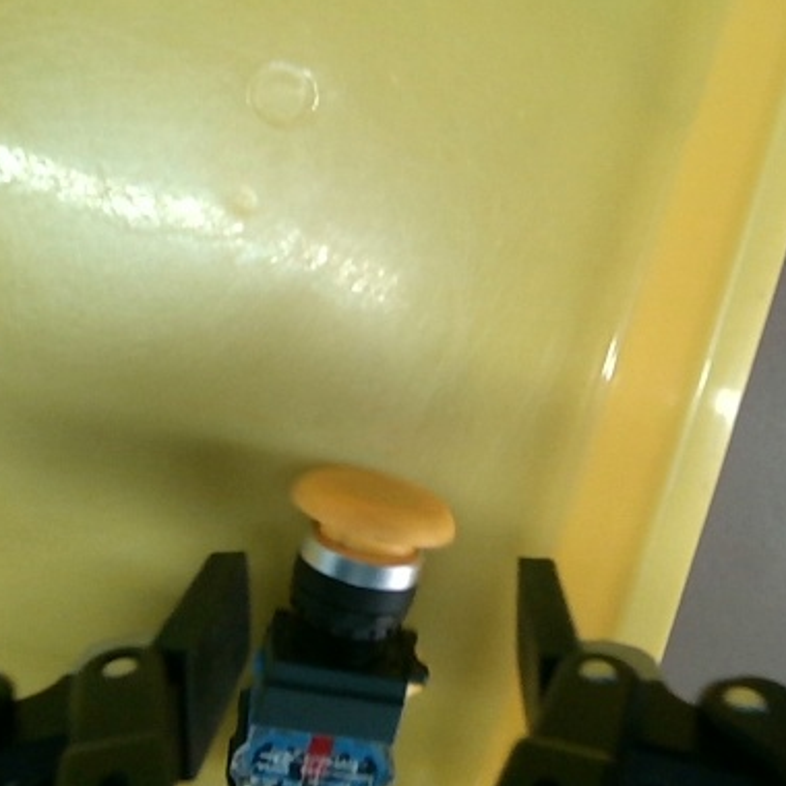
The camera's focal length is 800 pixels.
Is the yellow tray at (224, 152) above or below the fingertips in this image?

above

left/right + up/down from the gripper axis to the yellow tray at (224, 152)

left 4.2 cm; up 9.4 cm

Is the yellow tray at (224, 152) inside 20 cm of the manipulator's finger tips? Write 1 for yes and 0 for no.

1

